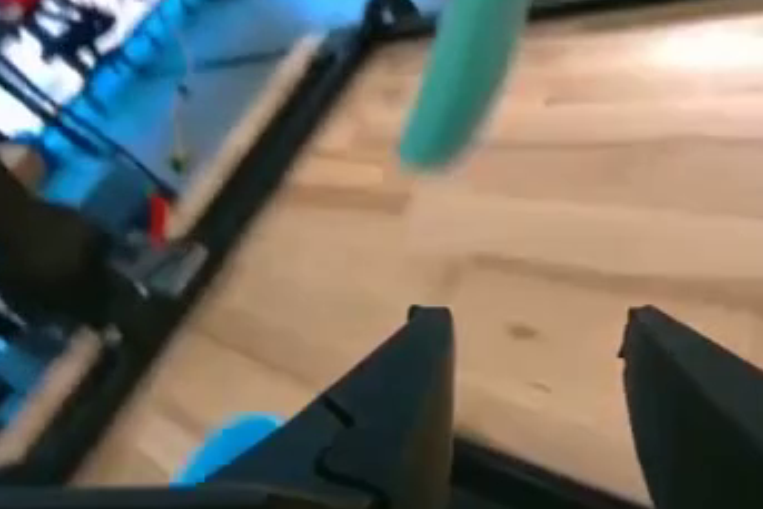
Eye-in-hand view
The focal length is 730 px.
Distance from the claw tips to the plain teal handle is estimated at 3 inches.
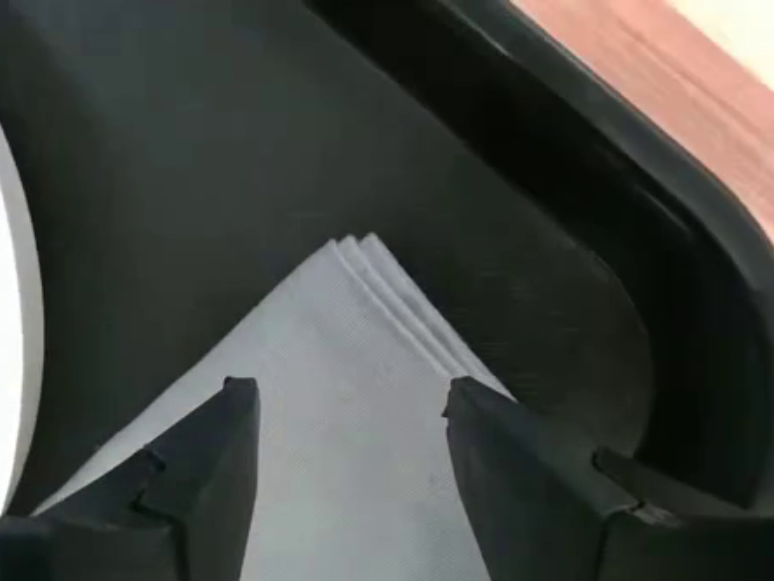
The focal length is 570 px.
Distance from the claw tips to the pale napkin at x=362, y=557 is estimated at 2 inches.
